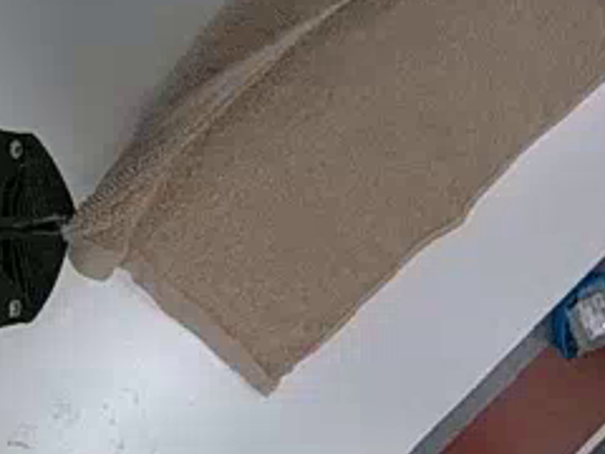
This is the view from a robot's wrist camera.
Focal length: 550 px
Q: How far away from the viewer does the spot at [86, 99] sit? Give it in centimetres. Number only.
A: 27.6
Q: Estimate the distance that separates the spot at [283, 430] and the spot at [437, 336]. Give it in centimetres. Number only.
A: 15.6
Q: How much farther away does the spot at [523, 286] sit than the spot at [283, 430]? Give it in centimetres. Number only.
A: 7.8
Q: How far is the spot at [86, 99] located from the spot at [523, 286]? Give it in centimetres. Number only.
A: 41.4
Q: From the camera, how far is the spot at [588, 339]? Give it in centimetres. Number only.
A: 204.8
